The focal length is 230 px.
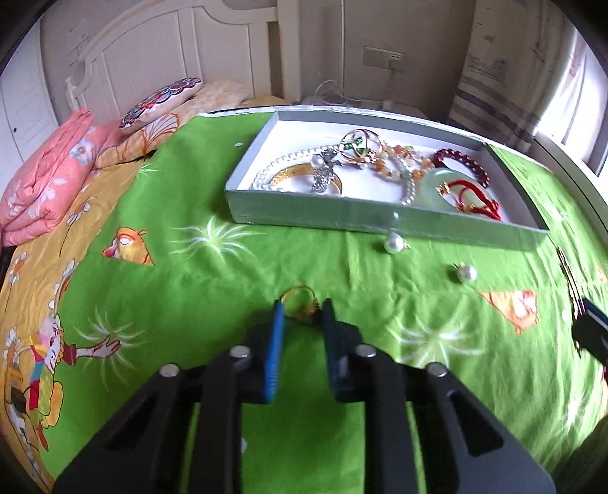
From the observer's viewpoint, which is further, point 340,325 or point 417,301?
point 417,301

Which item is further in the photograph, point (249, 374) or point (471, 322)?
point (471, 322)

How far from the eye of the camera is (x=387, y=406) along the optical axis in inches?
2.06

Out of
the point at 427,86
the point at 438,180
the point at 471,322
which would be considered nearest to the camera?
the point at 471,322

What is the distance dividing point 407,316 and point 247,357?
96 millimetres

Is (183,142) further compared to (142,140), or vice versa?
(142,140)

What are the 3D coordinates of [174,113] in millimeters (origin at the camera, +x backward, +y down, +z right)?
(-595, -454, -429)

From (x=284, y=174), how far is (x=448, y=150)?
0.708 feet

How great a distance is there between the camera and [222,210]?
7.20 inches

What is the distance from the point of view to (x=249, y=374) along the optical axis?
0.07 meters

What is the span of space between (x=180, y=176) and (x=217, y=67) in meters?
0.91

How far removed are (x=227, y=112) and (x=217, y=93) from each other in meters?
0.53

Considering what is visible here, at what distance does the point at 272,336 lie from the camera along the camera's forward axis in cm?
9.0

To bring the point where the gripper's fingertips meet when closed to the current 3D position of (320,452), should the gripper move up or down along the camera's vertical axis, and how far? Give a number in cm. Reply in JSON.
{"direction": "down", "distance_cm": 6.3}

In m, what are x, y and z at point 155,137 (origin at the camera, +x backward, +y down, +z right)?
(-0.586, -0.367, -0.482)

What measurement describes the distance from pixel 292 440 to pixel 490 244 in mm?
202

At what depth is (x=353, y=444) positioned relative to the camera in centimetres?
8.3

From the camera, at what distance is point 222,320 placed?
12.7 cm

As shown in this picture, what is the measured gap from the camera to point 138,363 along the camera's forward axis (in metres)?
0.11

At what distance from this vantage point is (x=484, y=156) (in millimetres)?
228

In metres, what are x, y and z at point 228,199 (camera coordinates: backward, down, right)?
(-0.155, -0.035, -0.052)

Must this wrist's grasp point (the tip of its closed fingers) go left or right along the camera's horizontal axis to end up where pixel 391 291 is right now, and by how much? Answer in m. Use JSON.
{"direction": "right", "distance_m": 0.055}

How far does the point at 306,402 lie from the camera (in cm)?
10.0

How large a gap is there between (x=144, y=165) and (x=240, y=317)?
10.31 inches

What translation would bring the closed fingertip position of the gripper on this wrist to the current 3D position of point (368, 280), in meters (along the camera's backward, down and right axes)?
(-0.011, -0.016, 0.041)

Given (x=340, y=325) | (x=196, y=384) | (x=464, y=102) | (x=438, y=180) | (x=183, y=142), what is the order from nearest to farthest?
(x=196, y=384), (x=340, y=325), (x=438, y=180), (x=183, y=142), (x=464, y=102)

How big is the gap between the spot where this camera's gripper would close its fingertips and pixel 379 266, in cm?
5.9
